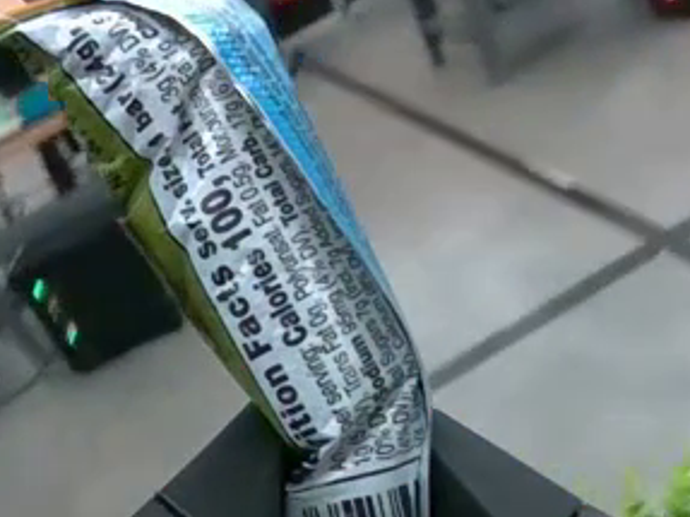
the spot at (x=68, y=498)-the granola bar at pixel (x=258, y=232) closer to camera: the granola bar at pixel (x=258, y=232)
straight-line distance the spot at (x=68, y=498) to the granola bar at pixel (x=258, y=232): 2.53 meters
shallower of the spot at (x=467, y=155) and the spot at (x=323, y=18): the spot at (x=467, y=155)
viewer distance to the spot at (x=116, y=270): 2.84 meters
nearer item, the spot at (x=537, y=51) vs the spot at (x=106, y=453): the spot at (x=106, y=453)
